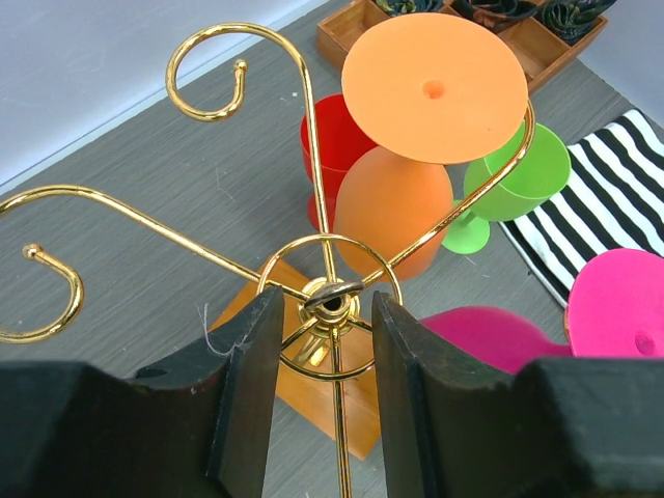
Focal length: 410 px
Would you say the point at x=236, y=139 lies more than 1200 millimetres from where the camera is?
No.
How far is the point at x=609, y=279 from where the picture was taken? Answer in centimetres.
It's about 15.6 centimetres away.
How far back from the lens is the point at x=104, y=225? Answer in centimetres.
48.9 centimetres.
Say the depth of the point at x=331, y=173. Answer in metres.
Roughly 0.358 metres.
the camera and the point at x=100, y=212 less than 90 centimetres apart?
Yes.
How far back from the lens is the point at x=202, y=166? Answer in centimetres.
52.4 centimetres.
